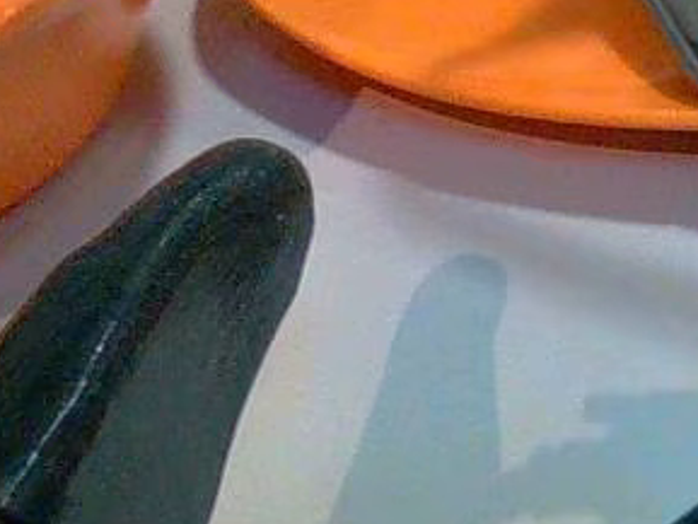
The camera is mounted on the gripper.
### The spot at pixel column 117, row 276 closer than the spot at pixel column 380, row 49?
Yes.

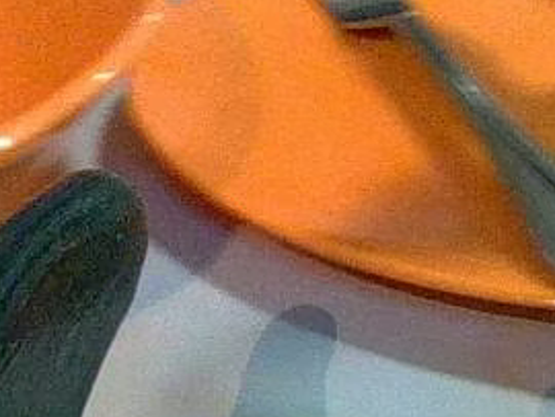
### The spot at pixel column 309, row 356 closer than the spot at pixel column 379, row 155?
Yes.

